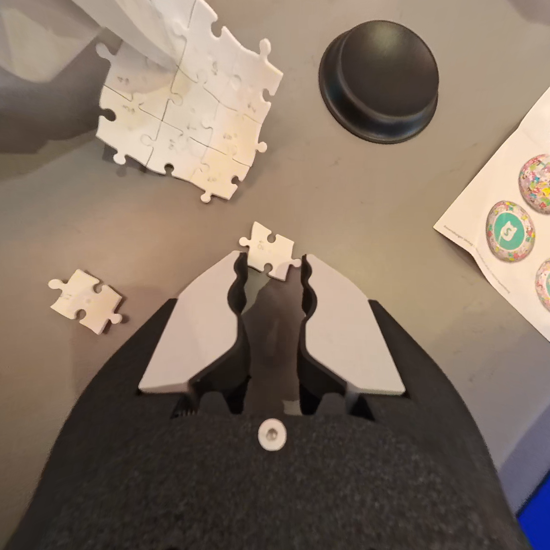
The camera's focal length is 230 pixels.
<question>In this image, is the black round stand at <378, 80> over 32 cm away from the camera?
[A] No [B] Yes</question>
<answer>[A]</answer>
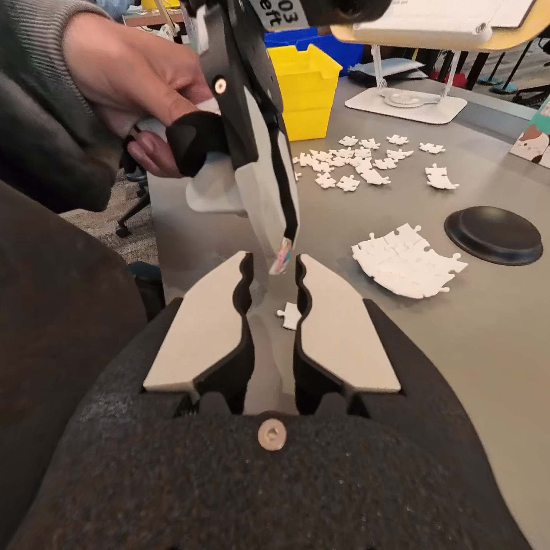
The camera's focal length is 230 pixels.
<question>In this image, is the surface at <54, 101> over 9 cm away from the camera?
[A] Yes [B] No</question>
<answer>[A]</answer>
